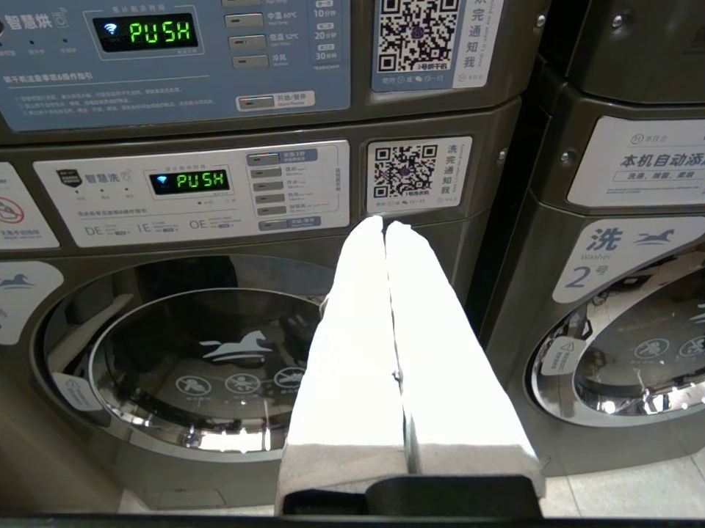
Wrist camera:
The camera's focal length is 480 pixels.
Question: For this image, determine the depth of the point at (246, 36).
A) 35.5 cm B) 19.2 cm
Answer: A

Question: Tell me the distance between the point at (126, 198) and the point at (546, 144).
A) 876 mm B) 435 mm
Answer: B

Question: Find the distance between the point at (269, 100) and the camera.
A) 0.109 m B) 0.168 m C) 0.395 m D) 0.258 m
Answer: C

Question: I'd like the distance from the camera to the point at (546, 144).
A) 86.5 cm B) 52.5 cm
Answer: B

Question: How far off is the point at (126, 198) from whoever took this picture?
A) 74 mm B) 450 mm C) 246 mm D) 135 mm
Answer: B

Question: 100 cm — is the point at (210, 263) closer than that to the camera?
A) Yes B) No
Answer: A

